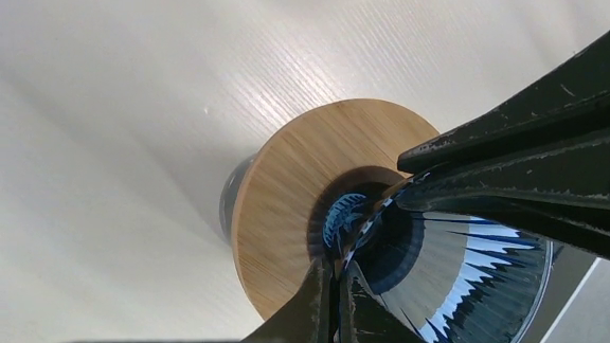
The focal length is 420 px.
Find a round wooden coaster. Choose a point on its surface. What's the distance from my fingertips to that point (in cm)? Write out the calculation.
Where the fingertips would meet: at (337, 268), depth ~ 14.9 cm
Round wooden coaster: at (342, 137), depth ~ 17.9 cm
Ahead = object depth - fingertip depth = 17.9 - 14.9 = 3.0 cm
Right of the fingertips ~ 0.2 cm
Down from the fingertips ~ -5.3 cm
Straight-line distance = sqrt(ahead**2 + right**2 + down**2) = sqrt(3.0**2 + 0.2**2 + (-5.3)**2) = 6.1 cm
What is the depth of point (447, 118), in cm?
37.5
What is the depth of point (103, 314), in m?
0.273
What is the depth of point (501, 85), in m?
0.398
